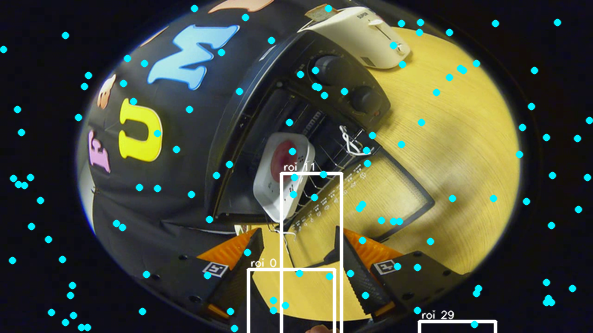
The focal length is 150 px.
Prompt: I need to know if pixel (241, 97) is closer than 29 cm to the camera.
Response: yes

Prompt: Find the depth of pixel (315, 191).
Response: 23.9 cm

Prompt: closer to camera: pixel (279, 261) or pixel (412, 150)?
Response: pixel (412, 150)

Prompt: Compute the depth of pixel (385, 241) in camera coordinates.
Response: 16.8 cm

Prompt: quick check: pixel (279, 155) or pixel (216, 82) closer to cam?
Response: pixel (279, 155)

